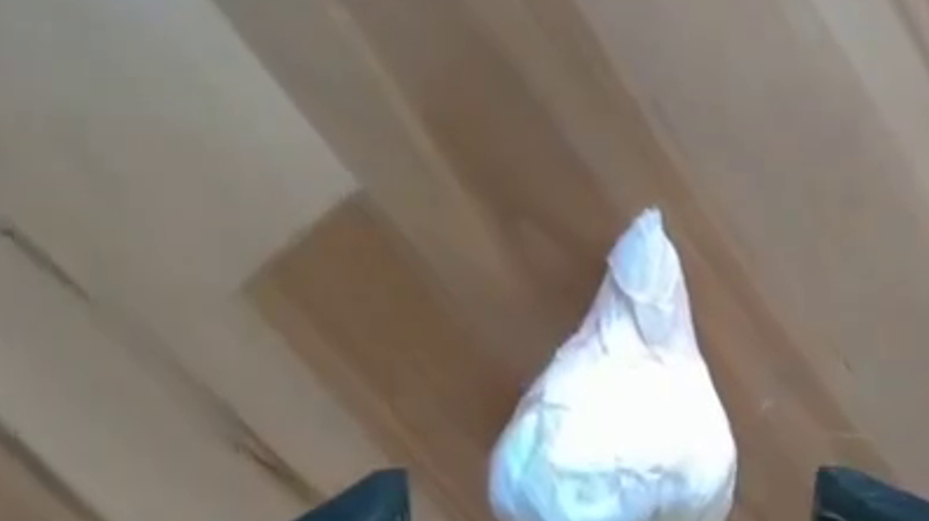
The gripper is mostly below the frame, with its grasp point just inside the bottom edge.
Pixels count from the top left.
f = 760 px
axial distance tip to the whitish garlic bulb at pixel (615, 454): 1.5 centimeters
